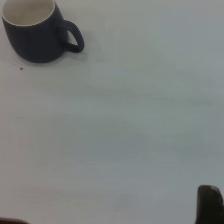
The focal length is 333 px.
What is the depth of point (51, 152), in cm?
49.9
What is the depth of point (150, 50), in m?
0.596
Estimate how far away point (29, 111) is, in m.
0.532
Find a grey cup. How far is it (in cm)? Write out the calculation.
Position in the image: (31, 35)
Edge pixels: (7, 36), (63, 17)
Apparent size = √((63 − 7)² + (36 − 17)²) = 59 px
True size ≈ 9.1 cm
Distance = focal length × true size ÷ apparent size = 333 × 9.1 ÷ 59 = 51.4 cm
